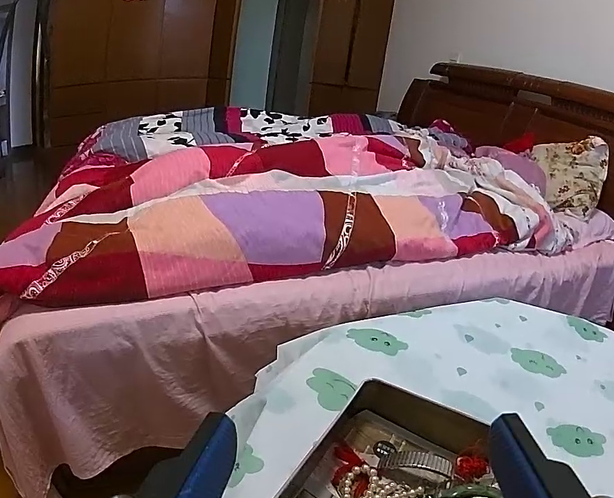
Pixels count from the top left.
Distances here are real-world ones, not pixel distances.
distance from the point at x=154, y=27 to the point at x=161, y=4? Answer in a sentence.
Answer: The distance from the point at x=154, y=27 to the point at x=161, y=4 is 0.18 m.
Identify whichever of the point at x=154, y=27 and the point at x=445, y=183 lies farther from the camera. Answer in a sentence.
Answer: Between the point at x=445, y=183 and the point at x=154, y=27, the one that lies farther from the camera is the point at x=154, y=27.
Estimate the distance that separates the point at x=39, y=492 and the point at x=458, y=88. Answer in a sentence.
Answer: The estimated distance from the point at x=458, y=88 to the point at x=39, y=492 is 2.68 m.
From the camera, how far is the point at x=281, y=312? Answer in a sentence.
Answer: The camera's distance to the point at x=281, y=312 comes out to 0.80 m.
Distance from the point at x=90, y=301 to the point at x=281, y=312? Answer in a sentence.
Answer: The 3D distance between the point at x=281, y=312 and the point at x=90, y=301 comes to 0.36 m.
Which lies at the greater depth: the point at x=458, y=88 or the point at x=90, y=301? Answer in a sentence.
Answer: Checking the point at x=458, y=88 against the point at x=90, y=301, the farther from the camera turns out to be the point at x=458, y=88.
how much farther is the point at x=161, y=4 compared to the point at x=39, y=492
Answer in a sentence.
Answer: With the point at x=39, y=492 set to zero depth, the point at x=161, y=4 sits at 1.87 m.
